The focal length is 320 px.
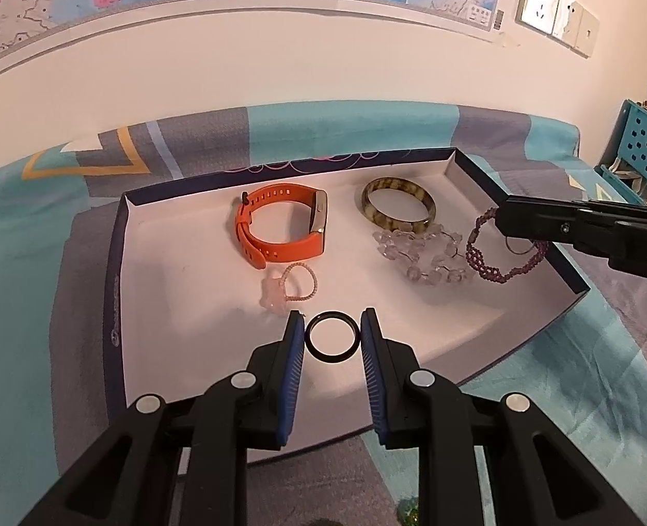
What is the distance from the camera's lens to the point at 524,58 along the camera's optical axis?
312mm

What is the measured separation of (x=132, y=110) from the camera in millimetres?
226

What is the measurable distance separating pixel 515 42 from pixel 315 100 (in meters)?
0.296

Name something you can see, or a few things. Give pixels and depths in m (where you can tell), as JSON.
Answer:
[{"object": "thin black ring", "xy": [331, 336]}, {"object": "bed", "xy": [7, 268]}, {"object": "clear crystal beads", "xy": [418, 252]}, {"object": "shallow white-lined box lid", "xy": [127, 268], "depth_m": 0.173}]

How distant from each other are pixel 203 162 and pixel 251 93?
0.260ft

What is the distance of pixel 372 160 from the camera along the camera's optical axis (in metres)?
0.254

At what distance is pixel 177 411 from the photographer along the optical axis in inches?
2.89

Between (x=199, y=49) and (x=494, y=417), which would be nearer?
(x=494, y=417)

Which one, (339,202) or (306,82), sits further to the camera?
(306,82)

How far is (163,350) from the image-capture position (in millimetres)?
154

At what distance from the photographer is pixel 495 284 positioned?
208 millimetres

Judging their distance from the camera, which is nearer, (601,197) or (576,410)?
(576,410)

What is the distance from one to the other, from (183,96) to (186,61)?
0.034 m

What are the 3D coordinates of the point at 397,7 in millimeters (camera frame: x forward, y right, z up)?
(233, 72, 251)

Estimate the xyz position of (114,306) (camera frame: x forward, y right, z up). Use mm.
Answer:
(142, -111, -25)

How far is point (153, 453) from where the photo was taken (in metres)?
0.055

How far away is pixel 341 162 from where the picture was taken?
0.799ft

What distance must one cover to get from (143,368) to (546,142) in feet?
1.997
